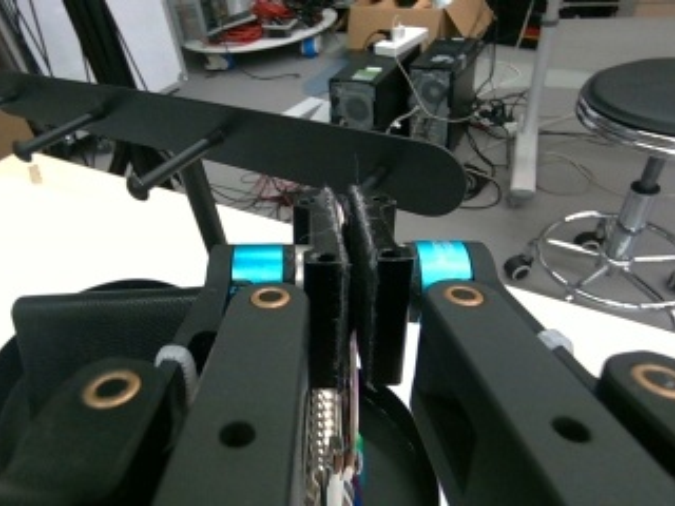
Input: What's the range from the camera to the rack near <279, 135> in cm? Answer in JSON.
Output: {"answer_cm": 15.7}
Input: I want the one farther from the camera, the spot at <68, 353> or the spot at <199, 28>. Answer in JSON.
Output: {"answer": "spot at <199, 28>"}
Input: Of the two, the spot at <260, 270> and the spot at <332, 91>, which is closest to the camera? Answer in JSON.
Output: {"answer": "spot at <260, 270>"}
